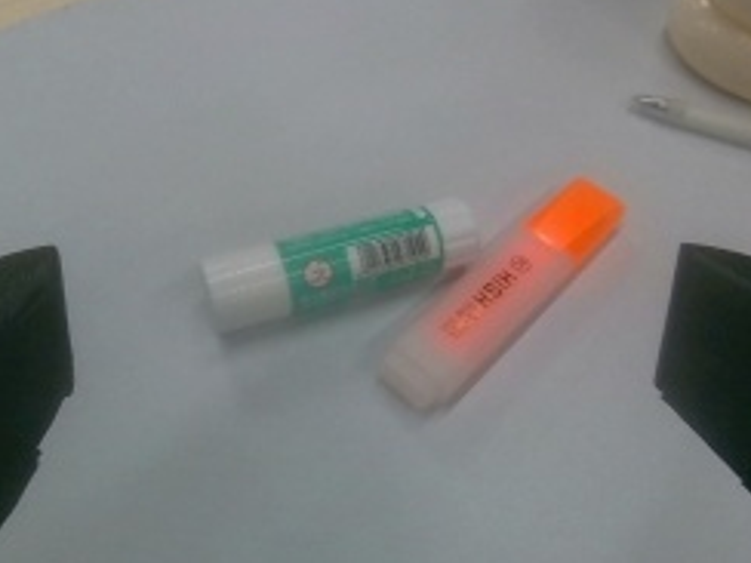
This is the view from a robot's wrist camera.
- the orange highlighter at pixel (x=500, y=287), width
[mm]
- 27 mm
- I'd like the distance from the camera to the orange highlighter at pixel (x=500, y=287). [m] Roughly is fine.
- 0.23 m
